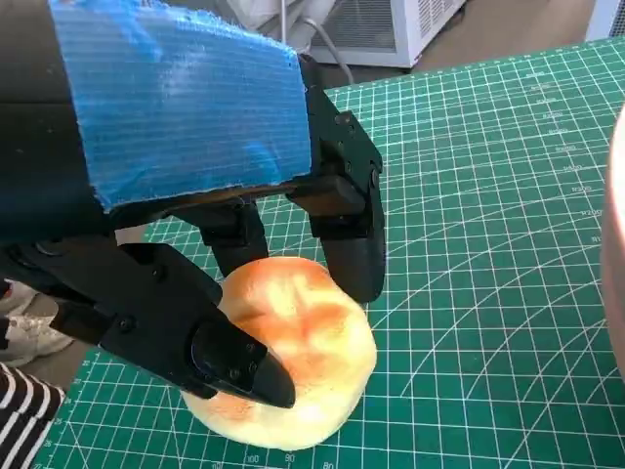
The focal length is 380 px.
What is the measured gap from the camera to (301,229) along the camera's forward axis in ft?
0.74

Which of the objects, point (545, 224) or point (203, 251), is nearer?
point (545, 224)

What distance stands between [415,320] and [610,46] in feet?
0.76

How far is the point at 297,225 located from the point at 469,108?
0.447ft

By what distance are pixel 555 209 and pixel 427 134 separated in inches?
3.56

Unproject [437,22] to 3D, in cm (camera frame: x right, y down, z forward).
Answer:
(47.1, -80.2, 142.2)

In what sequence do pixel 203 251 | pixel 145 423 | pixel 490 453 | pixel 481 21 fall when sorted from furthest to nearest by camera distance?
pixel 481 21, pixel 203 251, pixel 145 423, pixel 490 453

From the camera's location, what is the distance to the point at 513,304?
6.46 inches

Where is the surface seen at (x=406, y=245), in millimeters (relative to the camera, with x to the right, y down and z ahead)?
(49, 4, 197)

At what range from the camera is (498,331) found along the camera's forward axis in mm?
159

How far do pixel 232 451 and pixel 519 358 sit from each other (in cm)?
12.2

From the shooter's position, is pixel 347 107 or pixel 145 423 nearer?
pixel 145 423

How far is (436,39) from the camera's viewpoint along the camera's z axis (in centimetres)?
149.6

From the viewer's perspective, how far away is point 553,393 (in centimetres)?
14.0

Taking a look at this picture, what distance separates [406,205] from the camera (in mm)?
213

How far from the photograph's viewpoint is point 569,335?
0.493 feet

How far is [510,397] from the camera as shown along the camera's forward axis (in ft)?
0.47
